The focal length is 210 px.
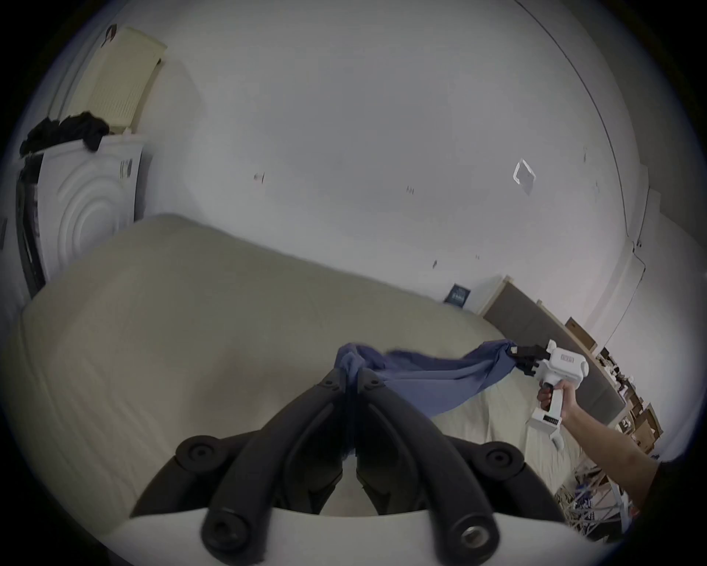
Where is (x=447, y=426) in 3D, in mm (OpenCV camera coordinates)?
(225, 343, 396)

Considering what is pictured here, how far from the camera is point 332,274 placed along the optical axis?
2.802 feet

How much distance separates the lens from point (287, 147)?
719mm

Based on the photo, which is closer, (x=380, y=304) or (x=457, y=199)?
(x=380, y=304)

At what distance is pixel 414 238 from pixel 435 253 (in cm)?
15.9

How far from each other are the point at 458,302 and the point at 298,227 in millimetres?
1064

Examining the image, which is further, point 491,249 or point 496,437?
point 491,249

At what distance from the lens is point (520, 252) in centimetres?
114.4

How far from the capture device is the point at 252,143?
68.0cm

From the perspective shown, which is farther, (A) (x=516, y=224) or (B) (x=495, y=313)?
(B) (x=495, y=313)

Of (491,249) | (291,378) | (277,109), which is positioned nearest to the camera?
(291,378)

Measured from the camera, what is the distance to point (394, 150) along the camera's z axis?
78.6cm

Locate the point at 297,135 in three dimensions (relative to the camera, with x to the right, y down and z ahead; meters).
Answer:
(-0.232, -0.610, 0.701)

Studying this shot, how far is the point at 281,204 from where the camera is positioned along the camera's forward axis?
83.0 cm

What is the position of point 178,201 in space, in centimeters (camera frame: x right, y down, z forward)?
(-83.7, -39.3, 71.6)

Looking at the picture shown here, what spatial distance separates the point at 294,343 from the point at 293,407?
40.3 centimetres

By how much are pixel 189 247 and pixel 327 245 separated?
589 mm

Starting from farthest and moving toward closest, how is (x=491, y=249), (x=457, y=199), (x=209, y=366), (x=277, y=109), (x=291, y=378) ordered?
(x=491, y=249), (x=457, y=199), (x=277, y=109), (x=291, y=378), (x=209, y=366)

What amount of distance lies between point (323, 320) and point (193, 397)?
15.19 inches

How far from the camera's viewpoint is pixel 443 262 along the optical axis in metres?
1.089

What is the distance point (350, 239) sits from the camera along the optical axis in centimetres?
95.6

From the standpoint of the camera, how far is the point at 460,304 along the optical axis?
126.8 centimetres

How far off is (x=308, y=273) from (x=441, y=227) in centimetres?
70.4
